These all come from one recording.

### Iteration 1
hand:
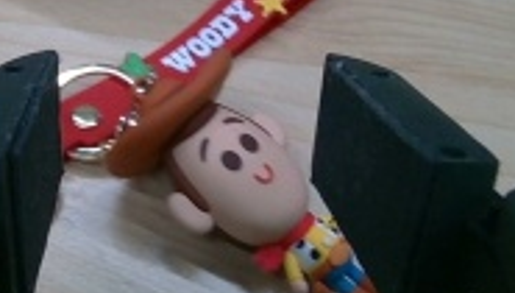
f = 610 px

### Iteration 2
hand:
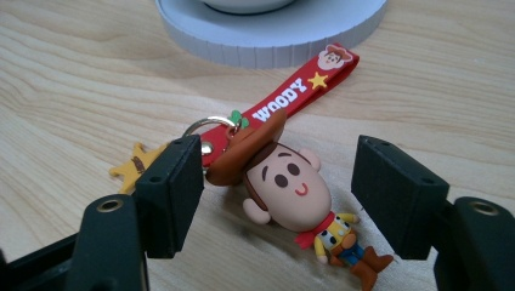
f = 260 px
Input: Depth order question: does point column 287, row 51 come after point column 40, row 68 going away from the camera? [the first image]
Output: Yes
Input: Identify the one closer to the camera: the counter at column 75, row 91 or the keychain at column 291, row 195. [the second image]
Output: The keychain
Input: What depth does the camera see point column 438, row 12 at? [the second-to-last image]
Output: 206 mm
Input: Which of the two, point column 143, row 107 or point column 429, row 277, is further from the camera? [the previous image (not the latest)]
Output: Point column 143, row 107
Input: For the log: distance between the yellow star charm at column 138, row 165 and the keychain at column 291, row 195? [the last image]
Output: 76 mm
